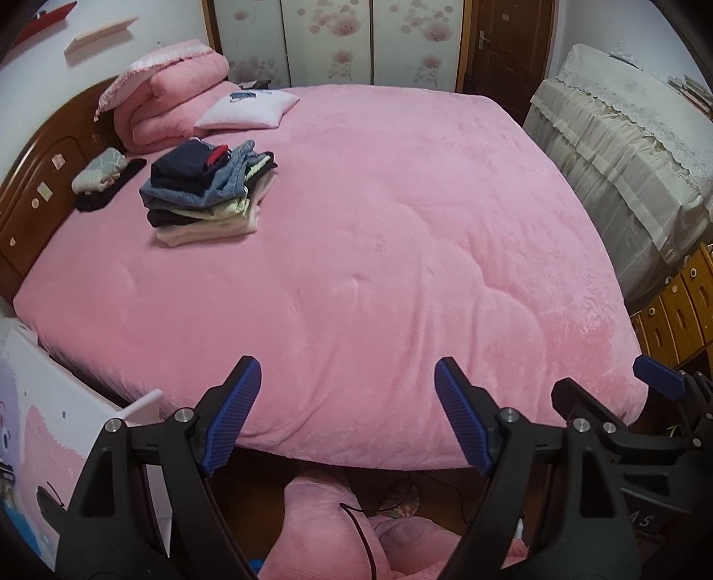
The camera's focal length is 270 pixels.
In camera coordinates, point x=297, y=74 has a depth of 2.001 metres.
Measured from the camera, point x=342, y=66 is 1.920 metres away.
Looking through the camera, point x=222, y=123 is about 1.046 metres away.
As the crow flies, point x=297, y=74 to point x=380, y=202 is 2.246 metres.
In this image, the depth of point x=380, y=202 is roughly 0.723 metres.
The depth of point x=369, y=232 is 0.660 metres.
